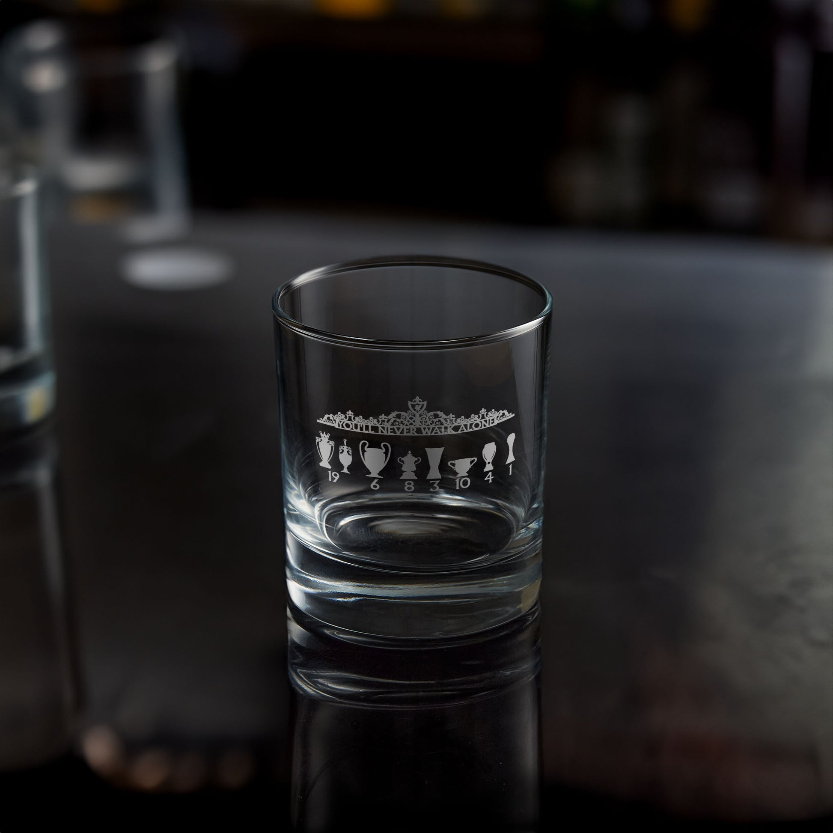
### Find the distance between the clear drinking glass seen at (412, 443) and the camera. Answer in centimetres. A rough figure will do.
50 centimeters

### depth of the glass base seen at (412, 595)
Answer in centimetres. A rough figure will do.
51 centimeters

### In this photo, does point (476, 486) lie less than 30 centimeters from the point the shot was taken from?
No

